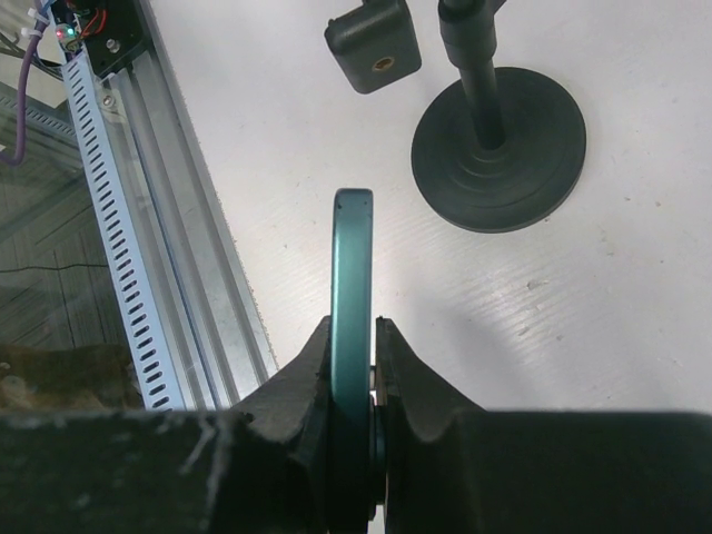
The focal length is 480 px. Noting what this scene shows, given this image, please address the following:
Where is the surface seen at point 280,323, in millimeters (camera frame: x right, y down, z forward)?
(-57, 42, 364)

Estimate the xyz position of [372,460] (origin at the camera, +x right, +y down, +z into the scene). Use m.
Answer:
(0.003, 0.036, 0.089)

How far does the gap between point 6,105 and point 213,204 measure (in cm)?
77.0

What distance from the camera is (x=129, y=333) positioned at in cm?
41.9

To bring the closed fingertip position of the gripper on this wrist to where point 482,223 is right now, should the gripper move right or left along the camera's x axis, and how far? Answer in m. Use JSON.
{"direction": "right", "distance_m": 0.081}

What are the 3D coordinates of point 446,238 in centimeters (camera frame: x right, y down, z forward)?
(6.2, -1.9, 32.7)

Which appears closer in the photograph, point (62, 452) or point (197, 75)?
point (62, 452)

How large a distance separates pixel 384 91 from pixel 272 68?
0.108 m

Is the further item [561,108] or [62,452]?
[561,108]

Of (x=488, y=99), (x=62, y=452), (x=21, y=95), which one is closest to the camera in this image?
(x=62, y=452)

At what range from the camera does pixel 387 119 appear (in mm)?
359

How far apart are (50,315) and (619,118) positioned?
1.810 metres

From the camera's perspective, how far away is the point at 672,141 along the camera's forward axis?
0.285 m

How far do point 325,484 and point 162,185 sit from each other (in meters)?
0.408

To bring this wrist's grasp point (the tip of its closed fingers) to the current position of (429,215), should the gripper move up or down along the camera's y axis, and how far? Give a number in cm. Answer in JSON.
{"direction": "up", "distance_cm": 5.5}

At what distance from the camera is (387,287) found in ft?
1.105

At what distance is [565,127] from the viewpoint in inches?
11.70

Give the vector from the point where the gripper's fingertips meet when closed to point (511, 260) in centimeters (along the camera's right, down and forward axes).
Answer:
(9.9, -2.3, 15.9)

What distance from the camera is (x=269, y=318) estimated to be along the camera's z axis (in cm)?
36.8

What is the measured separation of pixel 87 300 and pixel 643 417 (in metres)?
1.794

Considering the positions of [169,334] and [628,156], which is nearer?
[628,156]

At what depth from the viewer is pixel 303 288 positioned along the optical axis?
36.1 centimetres

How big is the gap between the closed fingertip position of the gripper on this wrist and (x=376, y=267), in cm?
19.5

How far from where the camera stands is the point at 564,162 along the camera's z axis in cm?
29.6

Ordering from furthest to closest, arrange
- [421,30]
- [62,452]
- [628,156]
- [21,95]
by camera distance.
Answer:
[21,95], [421,30], [628,156], [62,452]

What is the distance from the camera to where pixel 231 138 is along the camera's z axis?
0.412m

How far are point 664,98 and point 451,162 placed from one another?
135 mm
